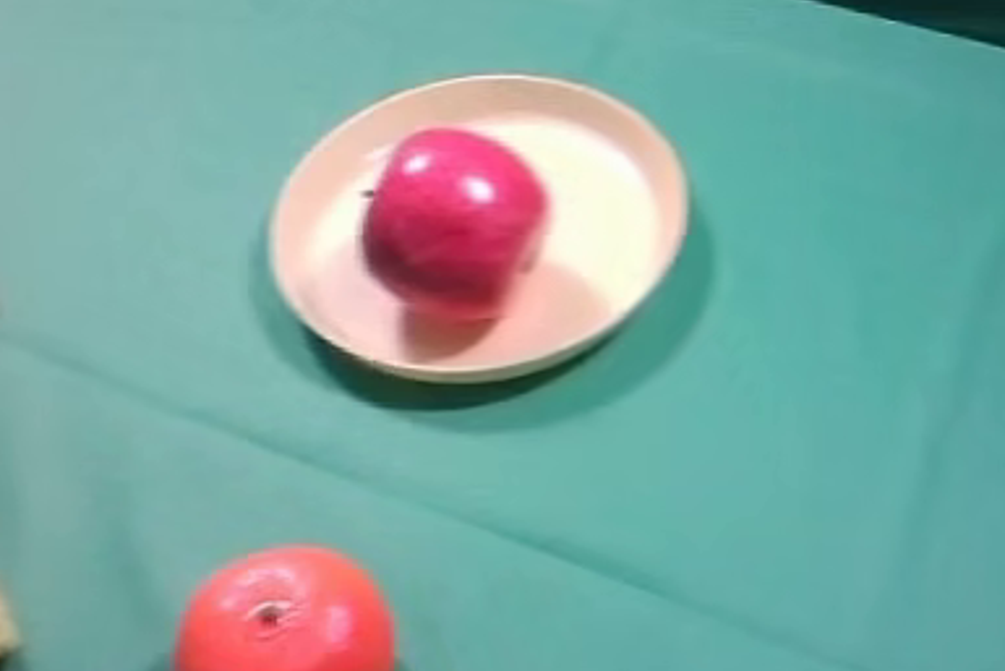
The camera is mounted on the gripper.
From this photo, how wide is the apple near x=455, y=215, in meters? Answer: 0.069 meters
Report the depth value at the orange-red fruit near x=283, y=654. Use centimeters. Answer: 41.7 centimeters
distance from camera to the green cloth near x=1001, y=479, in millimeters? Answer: 507 millimeters
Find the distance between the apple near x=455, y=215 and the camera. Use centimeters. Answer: 50.3 centimeters
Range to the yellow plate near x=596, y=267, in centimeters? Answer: 57.7 centimeters
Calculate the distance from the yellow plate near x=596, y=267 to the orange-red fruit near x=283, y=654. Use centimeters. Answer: 24.5 centimeters
